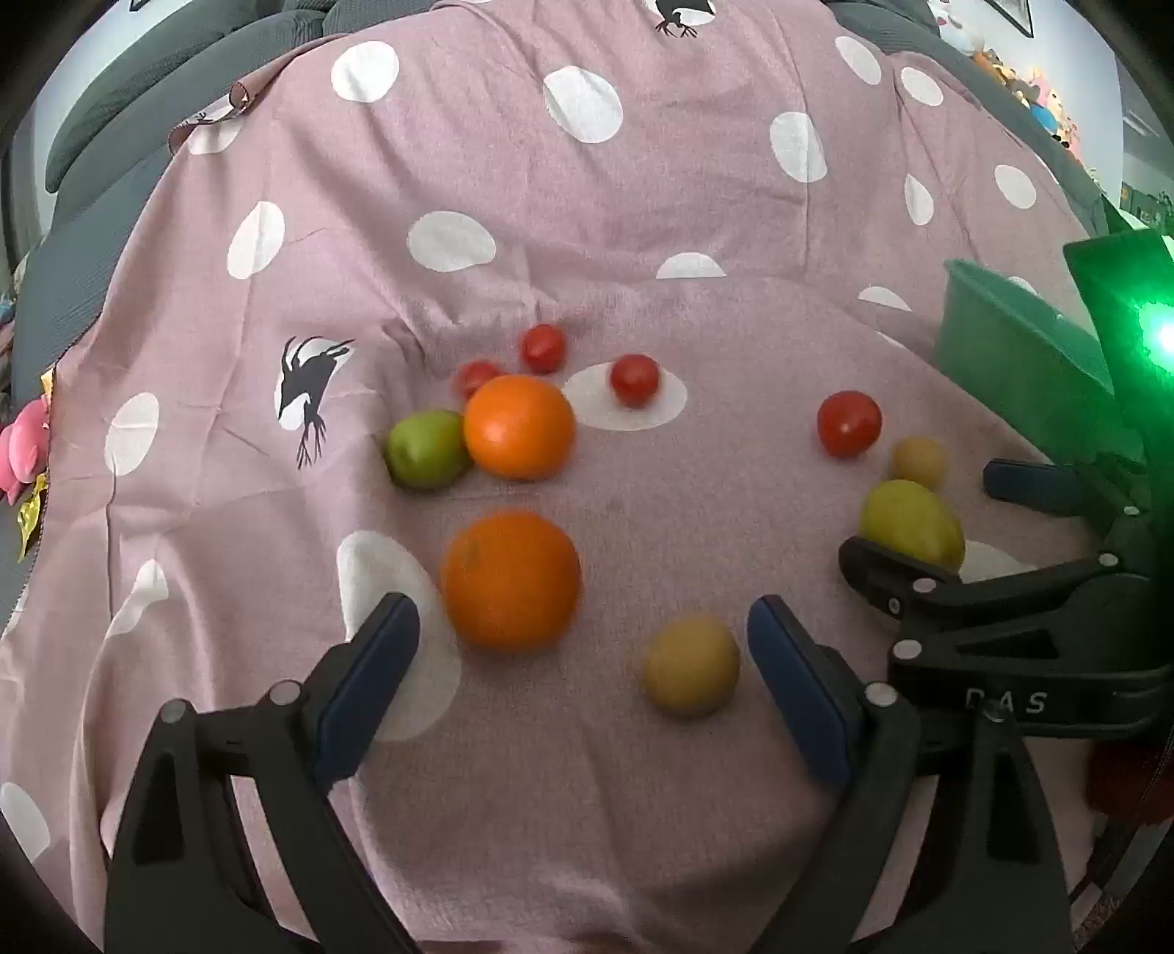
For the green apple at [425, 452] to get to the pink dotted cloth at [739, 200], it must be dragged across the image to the right.
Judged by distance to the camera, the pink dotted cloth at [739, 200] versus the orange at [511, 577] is farther.
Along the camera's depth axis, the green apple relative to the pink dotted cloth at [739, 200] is closer.
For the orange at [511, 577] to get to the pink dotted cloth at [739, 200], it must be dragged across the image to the right.
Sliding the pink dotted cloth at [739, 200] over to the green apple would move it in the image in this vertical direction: down.
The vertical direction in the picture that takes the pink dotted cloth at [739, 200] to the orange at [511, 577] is down.
